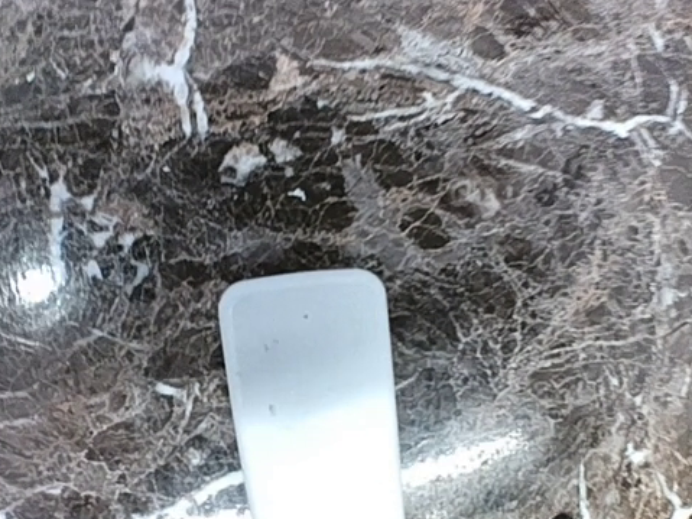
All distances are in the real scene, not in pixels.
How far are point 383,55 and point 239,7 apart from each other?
58 mm

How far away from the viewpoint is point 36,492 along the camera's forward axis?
14.6 cm

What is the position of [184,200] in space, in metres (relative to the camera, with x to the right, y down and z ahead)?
(-0.055, -0.020, 0.162)

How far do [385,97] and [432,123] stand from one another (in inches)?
0.81

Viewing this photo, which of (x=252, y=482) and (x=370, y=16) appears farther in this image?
(x=370, y=16)

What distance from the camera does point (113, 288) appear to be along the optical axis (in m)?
0.156

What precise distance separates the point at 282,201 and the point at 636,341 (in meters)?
0.170

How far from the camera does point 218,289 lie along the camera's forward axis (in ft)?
0.538

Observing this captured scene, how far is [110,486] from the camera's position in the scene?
15.3cm

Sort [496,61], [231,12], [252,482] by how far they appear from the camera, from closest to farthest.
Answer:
[252,482], [231,12], [496,61]

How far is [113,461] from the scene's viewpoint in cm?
15.4

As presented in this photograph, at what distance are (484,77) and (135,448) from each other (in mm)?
194

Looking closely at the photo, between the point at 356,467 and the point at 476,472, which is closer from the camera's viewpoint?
the point at 356,467

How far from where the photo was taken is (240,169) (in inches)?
6.55

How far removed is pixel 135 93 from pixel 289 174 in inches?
2.50

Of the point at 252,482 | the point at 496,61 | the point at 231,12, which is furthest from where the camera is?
the point at 496,61

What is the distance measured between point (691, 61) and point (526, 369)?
0.202m

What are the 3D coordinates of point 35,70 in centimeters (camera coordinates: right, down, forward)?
(-11.5, -7.2, 15.1)

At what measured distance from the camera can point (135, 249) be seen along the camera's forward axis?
0.158 meters

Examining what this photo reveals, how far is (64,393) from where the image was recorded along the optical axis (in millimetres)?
151

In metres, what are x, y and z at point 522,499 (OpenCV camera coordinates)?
(0.076, 0.103, 0.187)

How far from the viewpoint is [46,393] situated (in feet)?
0.490
